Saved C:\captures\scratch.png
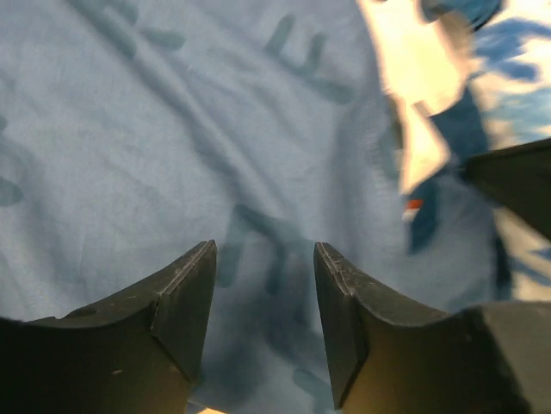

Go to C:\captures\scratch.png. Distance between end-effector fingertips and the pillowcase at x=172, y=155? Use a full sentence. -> From the fingertips, the distance to the pillowcase at x=172, y=155 comes to 60 mm.
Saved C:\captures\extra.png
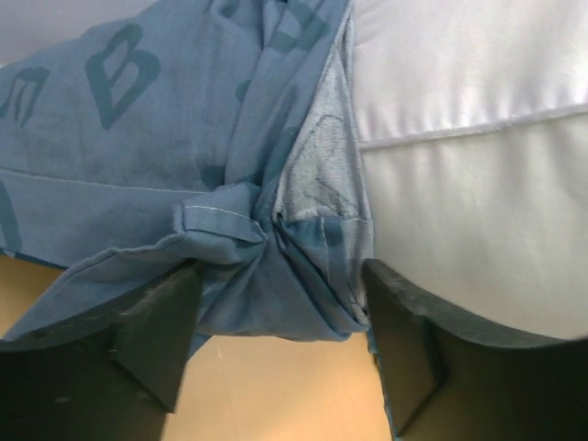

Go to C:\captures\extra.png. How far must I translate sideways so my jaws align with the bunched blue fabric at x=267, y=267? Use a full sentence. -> Measured left/right from the fingertips, the bunched blue fabric at x=267, y=267 sits 6 mm to the left.
